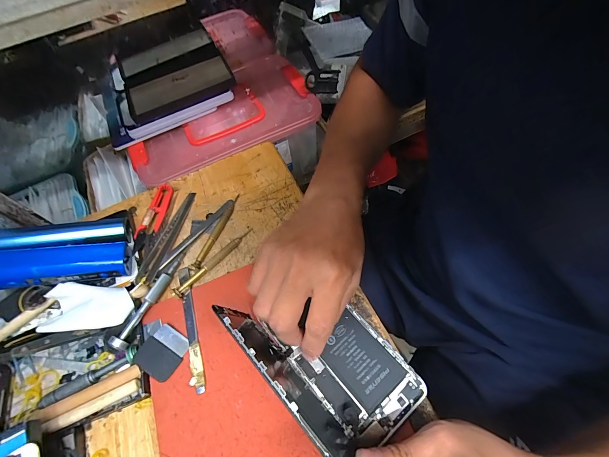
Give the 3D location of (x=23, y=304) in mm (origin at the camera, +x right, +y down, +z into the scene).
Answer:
(-305, 83, 318)

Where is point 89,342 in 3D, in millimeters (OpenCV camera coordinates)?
(-219, 117, 299)

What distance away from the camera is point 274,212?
1.183 ft

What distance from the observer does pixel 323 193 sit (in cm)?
28.0

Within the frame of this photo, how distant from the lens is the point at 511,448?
0.195m

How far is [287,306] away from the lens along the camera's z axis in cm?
22.5

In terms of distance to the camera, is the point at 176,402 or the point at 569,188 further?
the point at 176,402

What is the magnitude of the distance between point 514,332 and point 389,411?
0.185 metres

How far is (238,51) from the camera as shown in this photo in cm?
58.0

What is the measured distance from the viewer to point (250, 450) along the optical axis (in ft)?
0.801

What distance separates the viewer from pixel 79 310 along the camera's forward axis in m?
0.297

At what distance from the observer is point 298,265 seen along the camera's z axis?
225mm

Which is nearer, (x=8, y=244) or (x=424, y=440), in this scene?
(x=424, y=440)

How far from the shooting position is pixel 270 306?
234 mm

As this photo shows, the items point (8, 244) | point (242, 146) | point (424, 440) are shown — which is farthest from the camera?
point (242, 146)

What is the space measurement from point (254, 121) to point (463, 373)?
1.542 feet

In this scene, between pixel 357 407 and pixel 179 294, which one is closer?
pixel 357 407

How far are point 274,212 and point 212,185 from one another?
0.098m

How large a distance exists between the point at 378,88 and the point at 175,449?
420 millimetres

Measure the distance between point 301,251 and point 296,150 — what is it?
13.58 inches

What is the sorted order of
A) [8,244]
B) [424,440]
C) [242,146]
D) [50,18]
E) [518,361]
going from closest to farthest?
[424,440], [50,18], [8,244], [518,361], [242,146]

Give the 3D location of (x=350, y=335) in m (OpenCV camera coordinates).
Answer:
(0.043, 0.100, 0.275)
